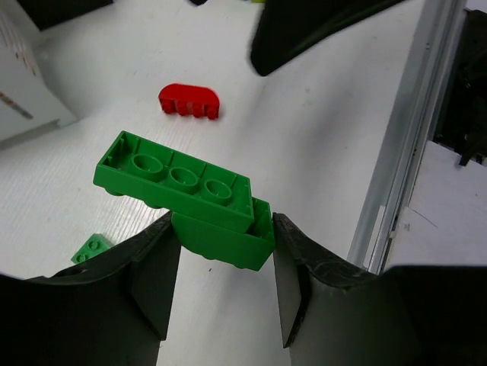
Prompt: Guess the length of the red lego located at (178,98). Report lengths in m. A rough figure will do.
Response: 0.06 m.

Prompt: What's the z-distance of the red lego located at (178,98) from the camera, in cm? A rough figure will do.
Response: 30 cm.

